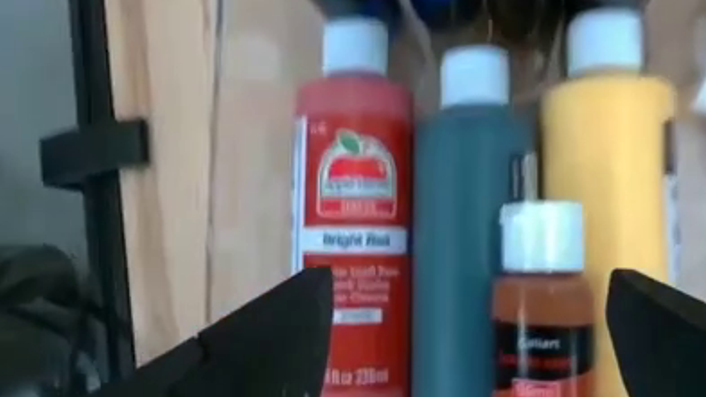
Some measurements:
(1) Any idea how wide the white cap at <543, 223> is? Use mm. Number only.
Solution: 25
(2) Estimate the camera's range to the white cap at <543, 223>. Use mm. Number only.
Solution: 181
